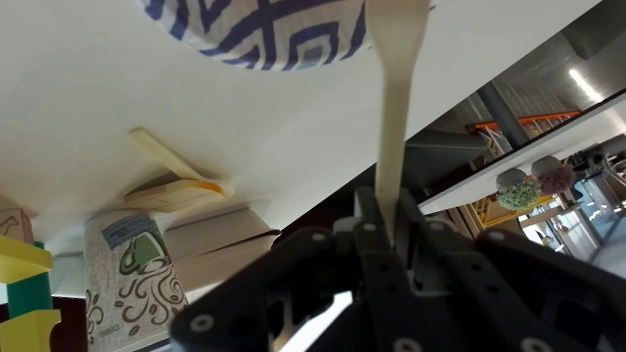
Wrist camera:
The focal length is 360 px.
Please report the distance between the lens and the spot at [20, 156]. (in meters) Looks like 0.208 m.
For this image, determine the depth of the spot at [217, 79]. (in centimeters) It's about 21.1 cm away.
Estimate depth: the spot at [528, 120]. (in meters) About 3.476 m.
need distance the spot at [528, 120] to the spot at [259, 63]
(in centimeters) 395.6 cm or so.
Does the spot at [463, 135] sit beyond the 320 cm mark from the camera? no
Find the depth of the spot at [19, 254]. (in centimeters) About 22.9 cm.
